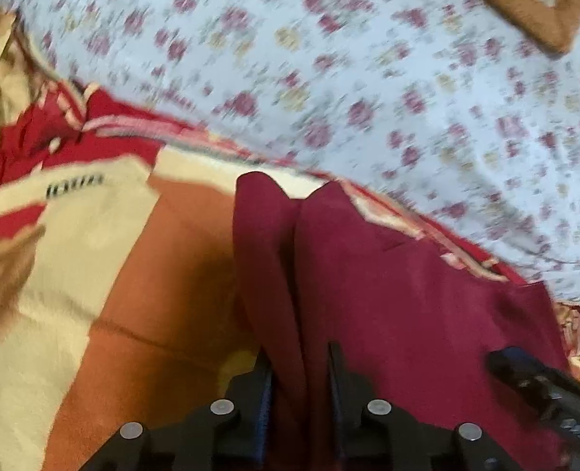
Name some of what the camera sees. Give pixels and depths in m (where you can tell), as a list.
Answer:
- maroon garment [425, 312]
- patterned blanket [84, 263]: 0.150 m

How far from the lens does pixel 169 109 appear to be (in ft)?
0.895

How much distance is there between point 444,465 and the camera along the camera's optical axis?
5.3cm

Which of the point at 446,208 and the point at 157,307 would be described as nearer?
the point at 157,307

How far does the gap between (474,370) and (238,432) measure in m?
0.177

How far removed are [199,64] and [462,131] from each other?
28.5 cm

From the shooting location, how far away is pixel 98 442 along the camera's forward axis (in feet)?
0.305

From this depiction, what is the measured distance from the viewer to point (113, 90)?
256 mm

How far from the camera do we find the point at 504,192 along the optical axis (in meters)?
0.295

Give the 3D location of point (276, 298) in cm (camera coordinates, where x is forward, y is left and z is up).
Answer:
(12.2, 0.6, -2.6)

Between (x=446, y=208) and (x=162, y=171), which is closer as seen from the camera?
(x=162, y=171)

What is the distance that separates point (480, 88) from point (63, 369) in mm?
454

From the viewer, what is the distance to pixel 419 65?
0.263m

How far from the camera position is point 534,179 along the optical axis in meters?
0.303

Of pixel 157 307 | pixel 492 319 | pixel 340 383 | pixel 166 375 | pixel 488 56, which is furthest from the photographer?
pixel 488 56

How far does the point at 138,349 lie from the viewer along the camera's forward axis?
133 mm

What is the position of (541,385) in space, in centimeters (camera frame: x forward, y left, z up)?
(12.8, -17.1, -9.5)

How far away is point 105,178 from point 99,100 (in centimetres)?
13.1
